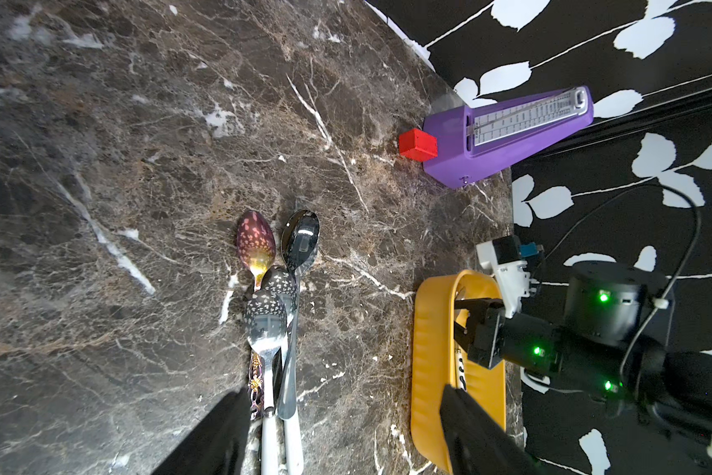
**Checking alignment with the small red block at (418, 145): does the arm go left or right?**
It's right for the small red block at (418, 145).

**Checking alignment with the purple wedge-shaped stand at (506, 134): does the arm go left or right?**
It's right for the purple wedge-shaped stand at (506, 134).

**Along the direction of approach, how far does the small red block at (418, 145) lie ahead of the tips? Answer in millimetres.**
That'd be 350mm.

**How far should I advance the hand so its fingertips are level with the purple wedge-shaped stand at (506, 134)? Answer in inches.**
Close to 13.6in.

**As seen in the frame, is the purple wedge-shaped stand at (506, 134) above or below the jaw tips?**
In the frame, the purple wedge-shaped stand at (506, 134) is above the jaw tips.

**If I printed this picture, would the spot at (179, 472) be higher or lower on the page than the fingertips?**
In the picture, the spot at (179, 472) appears lower than the fingertips.

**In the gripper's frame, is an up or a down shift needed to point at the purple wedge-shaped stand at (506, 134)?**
You'd move up.

